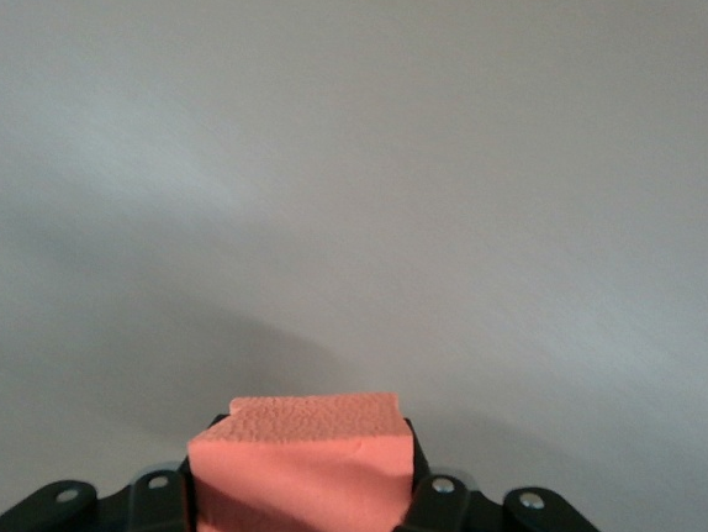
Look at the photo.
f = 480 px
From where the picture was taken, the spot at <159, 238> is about 267 mm away.
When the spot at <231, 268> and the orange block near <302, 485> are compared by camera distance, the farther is the spot at <231, 268>.
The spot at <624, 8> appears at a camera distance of 255 mm.
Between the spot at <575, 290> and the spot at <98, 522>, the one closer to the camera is the spot at <98, 522>.
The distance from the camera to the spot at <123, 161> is 271 mm.
